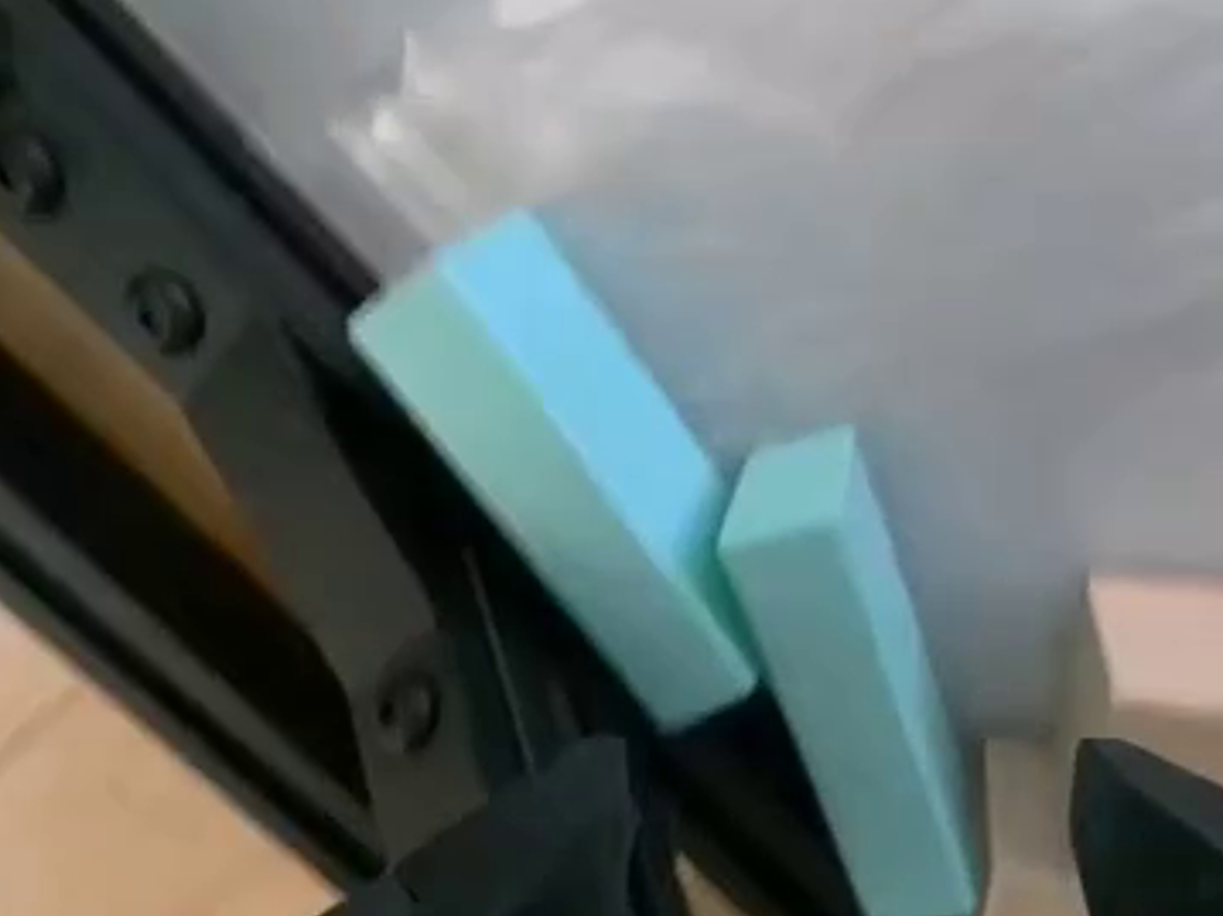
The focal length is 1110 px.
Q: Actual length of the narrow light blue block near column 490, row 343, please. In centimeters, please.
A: 6.0 centimeters.
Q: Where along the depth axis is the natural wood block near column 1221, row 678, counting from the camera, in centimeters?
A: 13.3 centimeters.
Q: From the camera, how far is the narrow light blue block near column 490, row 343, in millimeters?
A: 120 millimeters.
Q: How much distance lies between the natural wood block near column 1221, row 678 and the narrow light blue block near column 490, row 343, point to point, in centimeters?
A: 9.4 centimeters.
